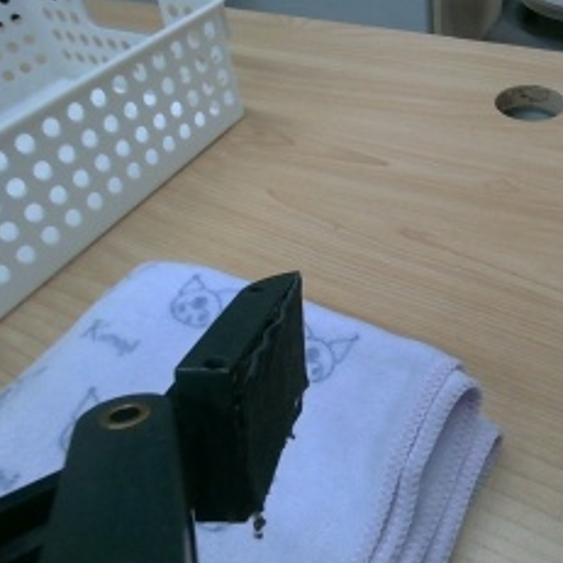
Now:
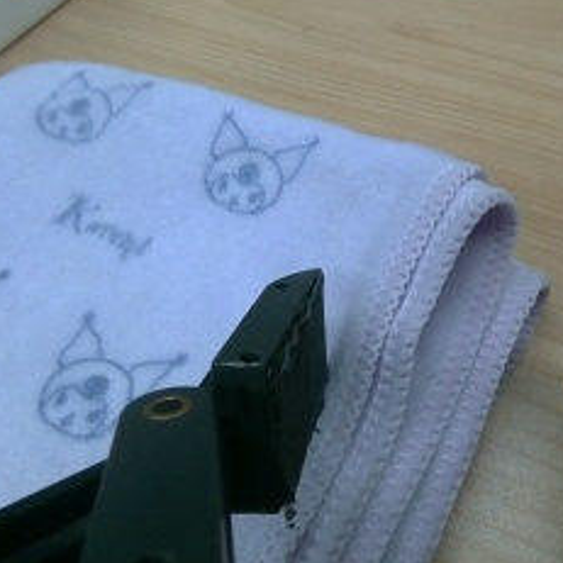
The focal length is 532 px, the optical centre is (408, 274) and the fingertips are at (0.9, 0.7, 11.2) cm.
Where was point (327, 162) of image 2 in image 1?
[364, 351]
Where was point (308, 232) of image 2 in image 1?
[351, 397]
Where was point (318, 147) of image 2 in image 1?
[358, 341]
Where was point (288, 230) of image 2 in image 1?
[338, 394]
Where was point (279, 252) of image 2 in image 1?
[332, 409]
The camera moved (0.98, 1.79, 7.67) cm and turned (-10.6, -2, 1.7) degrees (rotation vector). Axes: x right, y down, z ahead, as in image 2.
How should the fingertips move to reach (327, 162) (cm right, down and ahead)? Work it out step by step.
In image 1: (364, 351)
Lens distortion: small
Corrected for the turn = (364, 351) rotated by (10.6, 2, -1.7) degrees = (384, 253)
Disparity in y = 253 - 162 = 91 px
Pixels from centre = 253 - 274 = -21 px
Depth = (focal length * move down - pixels from centre * move ahead) / disparity = (532 * 1.79 - (-21) * 7.67) / 91 = (952.28 - (-161.07)) / 91 = 1113.35 / 91 = 12.2 cm
Right of the camera = (x - centre x) * depth / focal length = (327 - 408) * 12.2 / 532 = -1.9 cm
Down from the camera = (y - centre y) * depth / focal length = (162 - 274) * 12.2 / 532 = -2.6 cm
From the fingertips = (right, down, depth) - fingertips = (-1.9, -2.6, 12.2) - (0.9, 0.7, 11.2) = (-2.8, -3.3, 1.0) cm
Between the fingers? no
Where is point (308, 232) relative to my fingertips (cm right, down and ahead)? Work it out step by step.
In image 1: (351, 397)
Lens distortion: small
Corrected for the turn = (351, 397) rotated by (10.6, 2, -1.7) degrees = (373, 298)
Disparity in y = 298 - 232 = 66 px
Pixels from centre = 298 - 274 = 24 px
Depth = (focal length * move down - pixels from centre * move ahead) / disparity = (532 * 1.79 - 24 * 7.67) / 66 = (952.28 - 184.08) / 66 = 768.2 / 66 = 11.6 cm
Right of the camera = (x - centre x) * depth / focal length = (308 - 408) * 11.6 / 532 = -2.2 cm
Down from the camera = (y - centre y) * depth / focal length = (232 - 274) * 11.6 / 532 = -0.9 cm
From the fingertips = (right, down, depth) - fingertips = (-2.2, -0.9, 11.6) - (0.9, 0.7, 11.2) = (-3.1, -1.6, 0.4) cm
Between the fingers? maybe
